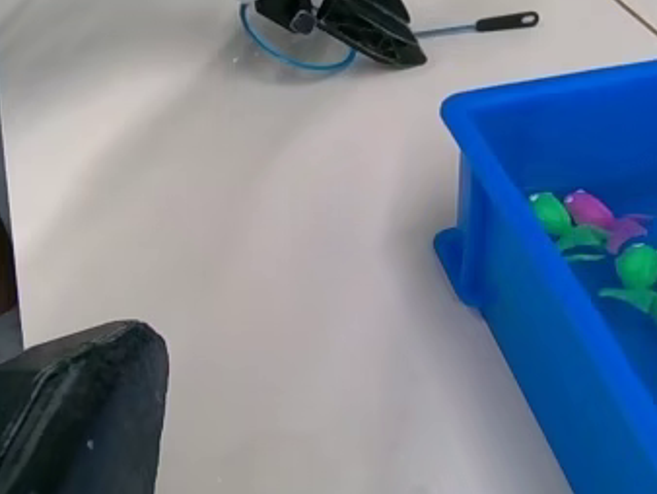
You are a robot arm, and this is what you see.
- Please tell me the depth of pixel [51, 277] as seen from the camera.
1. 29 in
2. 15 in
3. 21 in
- 2
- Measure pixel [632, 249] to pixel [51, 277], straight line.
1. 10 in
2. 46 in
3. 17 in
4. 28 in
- 1
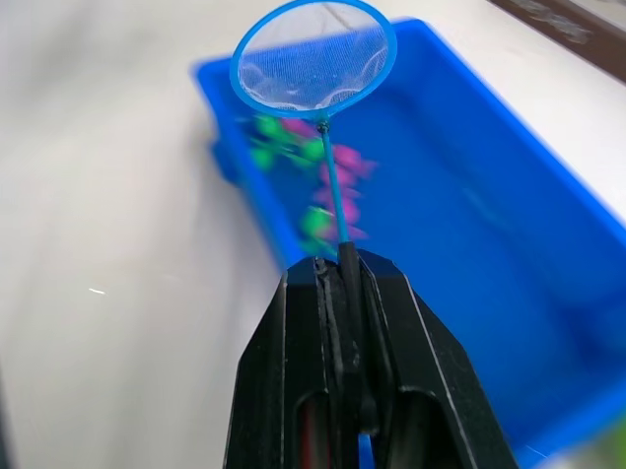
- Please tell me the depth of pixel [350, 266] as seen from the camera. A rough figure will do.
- 3 in
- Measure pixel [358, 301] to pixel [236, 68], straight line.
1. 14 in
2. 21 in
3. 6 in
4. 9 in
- 3
